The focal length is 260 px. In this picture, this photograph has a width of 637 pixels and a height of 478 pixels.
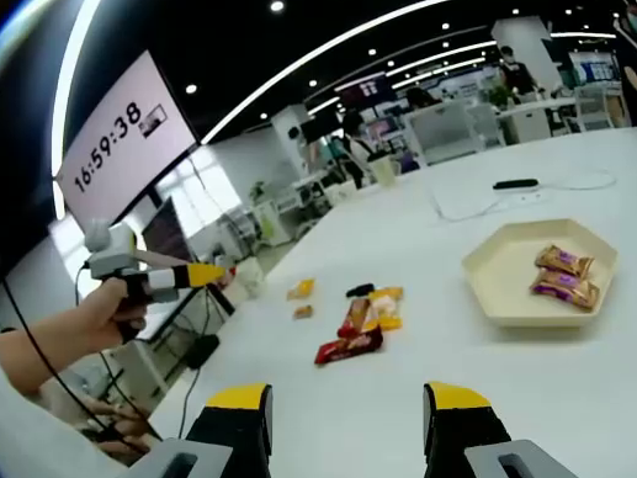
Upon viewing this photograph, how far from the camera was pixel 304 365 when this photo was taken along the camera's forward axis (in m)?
0.326

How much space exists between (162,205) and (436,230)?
0.746 m

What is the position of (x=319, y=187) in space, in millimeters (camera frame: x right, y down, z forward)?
(10, -779, 3926)

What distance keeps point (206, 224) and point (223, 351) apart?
445.7 cm

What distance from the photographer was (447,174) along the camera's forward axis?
0.799 meters

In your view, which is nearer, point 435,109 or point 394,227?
point 394,227

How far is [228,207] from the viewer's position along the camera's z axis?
189.76 inches

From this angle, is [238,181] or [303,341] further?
[238,181]

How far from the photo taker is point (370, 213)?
791mm

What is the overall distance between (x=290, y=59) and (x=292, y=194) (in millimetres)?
2330

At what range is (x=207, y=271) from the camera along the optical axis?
0.298 meters

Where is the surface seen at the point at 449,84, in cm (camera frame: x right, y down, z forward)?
(251.7, -326.0, 416.5)

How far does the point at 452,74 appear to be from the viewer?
403.6cm

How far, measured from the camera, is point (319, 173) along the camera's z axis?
3927 mm

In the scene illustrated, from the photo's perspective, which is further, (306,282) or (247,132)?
(247,132)

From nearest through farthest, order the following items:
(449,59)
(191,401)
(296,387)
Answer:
(296,387), (191,401), (449,59)

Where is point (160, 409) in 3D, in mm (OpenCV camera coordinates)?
(-336, 328, 373)

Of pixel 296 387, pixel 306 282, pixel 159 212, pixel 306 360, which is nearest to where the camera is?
pixel 296 387

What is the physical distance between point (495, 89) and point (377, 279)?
3.102 meters

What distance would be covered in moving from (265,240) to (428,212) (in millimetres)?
3619

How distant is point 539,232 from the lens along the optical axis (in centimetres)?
27.9

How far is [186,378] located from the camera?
1.442ft

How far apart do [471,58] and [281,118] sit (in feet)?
14.360
